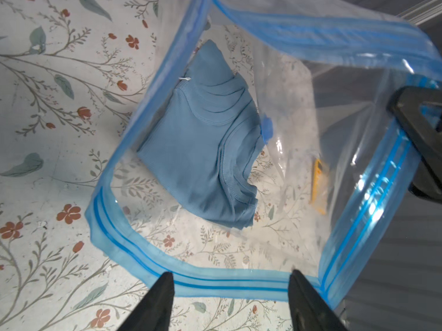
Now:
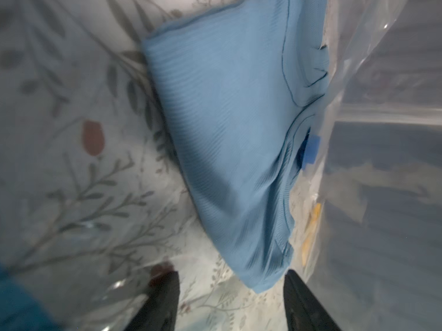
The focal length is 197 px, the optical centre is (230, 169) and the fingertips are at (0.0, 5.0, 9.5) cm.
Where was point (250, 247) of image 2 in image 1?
[217, 207]
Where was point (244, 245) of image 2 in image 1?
[211, 208]
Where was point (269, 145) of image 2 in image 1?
[207, 157]
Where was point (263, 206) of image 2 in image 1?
[218, 187]
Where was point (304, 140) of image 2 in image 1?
[251, 132]
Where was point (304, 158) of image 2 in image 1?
[263, 138]
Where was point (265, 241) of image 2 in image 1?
[227, 201]
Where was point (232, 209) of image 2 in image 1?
[193, 197]
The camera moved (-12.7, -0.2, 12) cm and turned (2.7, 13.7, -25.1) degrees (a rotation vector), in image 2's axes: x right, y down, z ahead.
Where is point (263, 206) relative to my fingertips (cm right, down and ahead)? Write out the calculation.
In image 1: (218, 187)
Lens distortion: small
Corrected for the turn = (218, 187) rotated by (-2.7, -13.7, 25.1) degrees = (161, 180)
Disparity in x = 161 - 263 = -102 px
Pixels from centre = 161 - 230 = -69 px
Depth = (focal length × move right - pixels from centre × move ahead) / disparity = (197 × (-12.7) - (-69) × 12) / (-102) = (-2501.9 - (-828)) / (-102) = -1673.9 / (-102) = 16.4 cm
Right of the camera ≈ 2.8 cm
Down from the camera ≈ 2.9 cm
Offset = (right, down, depth) - fingertips = (2.8, 2.9, 16.4) - (0.0, 5.0, 9.5) = (2.8, -2.1, 6.9) cm
Would closing now pinch that exact spot? no
